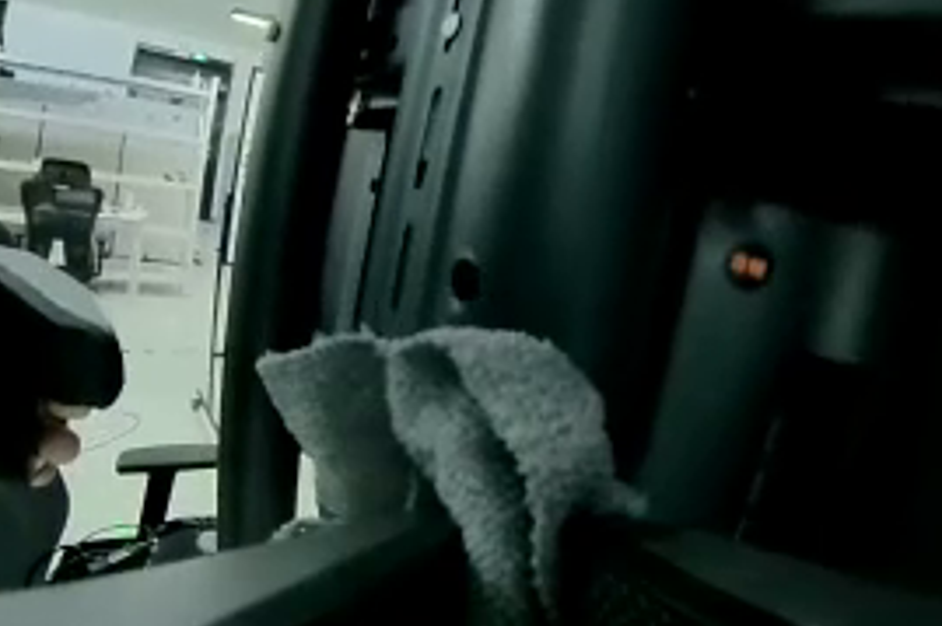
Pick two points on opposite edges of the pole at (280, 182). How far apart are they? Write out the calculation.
True span: about 4.7 cm
Endpoints: (248, 176), (334, 192)
Apparent span = sqrt((334 - 248)^2 + (192 - 176)^2) = 87 px
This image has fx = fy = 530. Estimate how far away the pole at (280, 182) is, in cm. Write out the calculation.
Distance from the camera = focal length * true span / apparent span = 530 * 4.7 / 87 = 28.6 cm
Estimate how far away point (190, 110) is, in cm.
423.8
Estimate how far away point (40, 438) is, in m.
0.140
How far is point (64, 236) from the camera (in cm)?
273.1
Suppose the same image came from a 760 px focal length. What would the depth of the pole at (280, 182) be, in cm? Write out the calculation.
Distance from the camera = focal length * true span / apparent span = 760 * 4.7 / 87 = 41.1 cm
